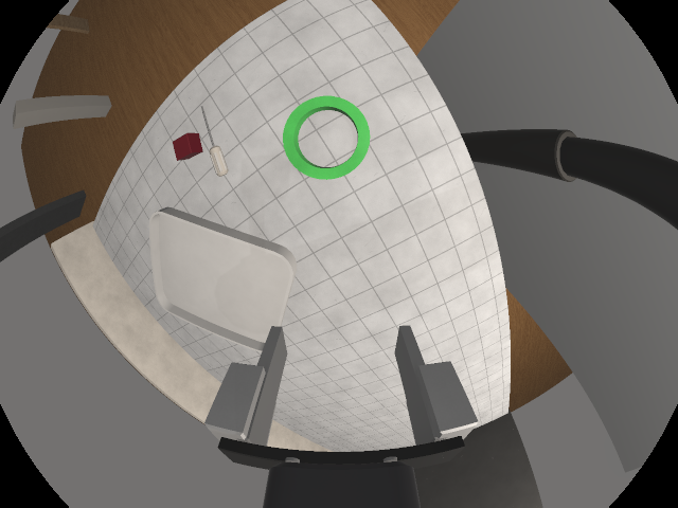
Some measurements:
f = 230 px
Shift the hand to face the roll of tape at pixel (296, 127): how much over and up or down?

5.2 cm left and 14.9 cm up to line up with the roll of tape at pixel (296, 127).

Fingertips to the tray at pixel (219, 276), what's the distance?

approx 30.7 cm

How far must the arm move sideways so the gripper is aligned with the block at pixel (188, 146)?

From here, 20.6 cm left.

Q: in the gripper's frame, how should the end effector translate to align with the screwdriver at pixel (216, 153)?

Move the gripper 16.7 cm left and 12.8 cm up.

